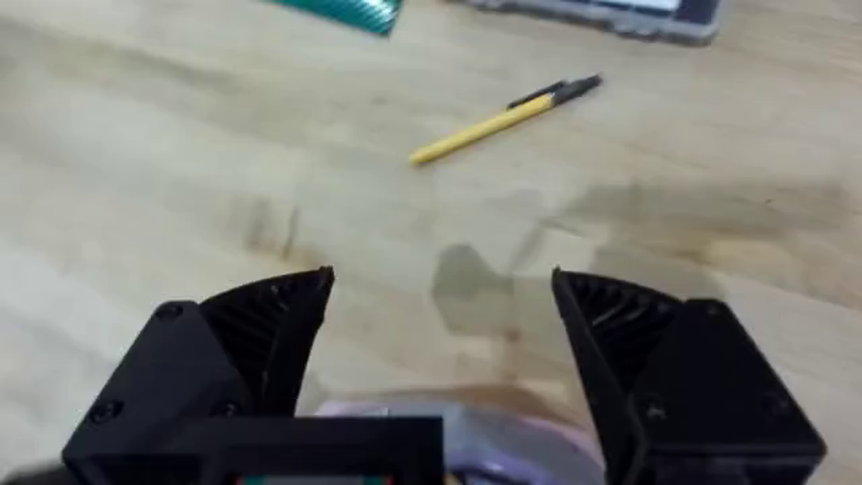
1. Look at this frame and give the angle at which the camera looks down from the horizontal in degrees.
~72 degrees
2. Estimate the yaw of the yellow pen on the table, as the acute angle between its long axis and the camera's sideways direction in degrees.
~20 degrees
